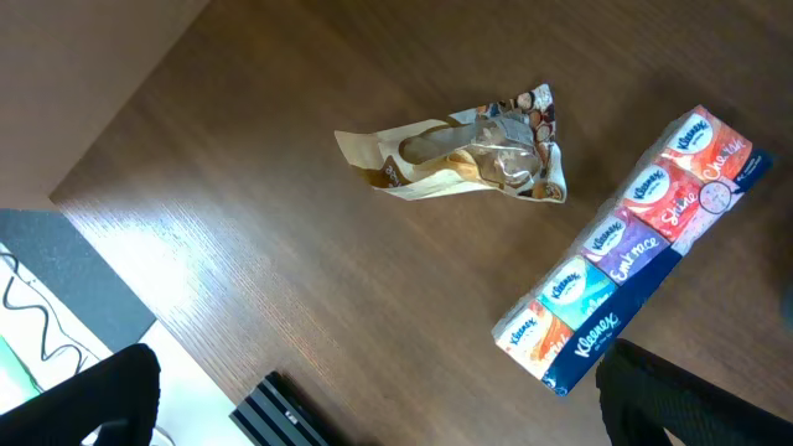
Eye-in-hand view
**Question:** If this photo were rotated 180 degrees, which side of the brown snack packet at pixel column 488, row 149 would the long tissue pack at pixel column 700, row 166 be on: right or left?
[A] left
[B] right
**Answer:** [A]

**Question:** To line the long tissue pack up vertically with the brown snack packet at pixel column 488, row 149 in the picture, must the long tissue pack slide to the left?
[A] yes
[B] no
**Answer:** [A]

